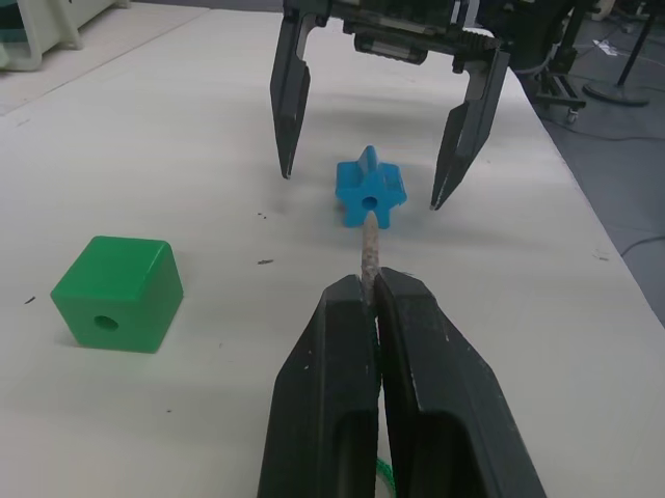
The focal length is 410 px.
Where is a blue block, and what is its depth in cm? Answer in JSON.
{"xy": [370, 186], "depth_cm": 19.0}
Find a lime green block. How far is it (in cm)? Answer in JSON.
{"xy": [118, 296], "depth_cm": 12.7}
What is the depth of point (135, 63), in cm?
39.3
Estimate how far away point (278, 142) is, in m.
0.191
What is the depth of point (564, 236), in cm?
20.9
